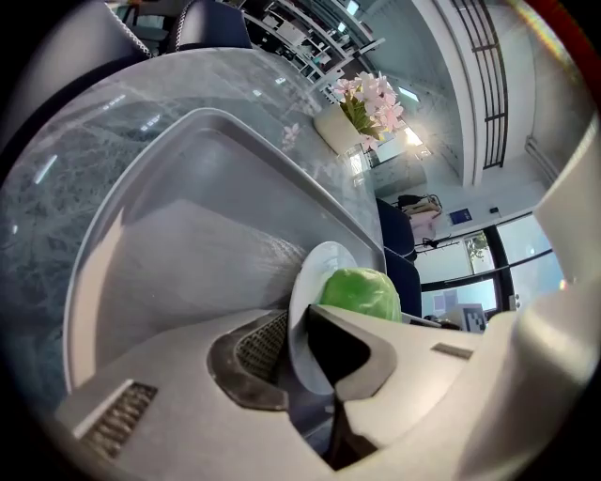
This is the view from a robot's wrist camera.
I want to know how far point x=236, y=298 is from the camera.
0.090 m.
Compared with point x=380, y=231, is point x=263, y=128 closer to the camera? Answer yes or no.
Yes.
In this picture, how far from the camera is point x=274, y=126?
0.189 m.
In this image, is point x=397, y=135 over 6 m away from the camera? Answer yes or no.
No.
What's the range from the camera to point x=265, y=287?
0.107 m.
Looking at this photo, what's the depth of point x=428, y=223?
2.382 m.
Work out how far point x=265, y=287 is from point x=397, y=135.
5.951 m.
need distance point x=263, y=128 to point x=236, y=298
0.215 m.
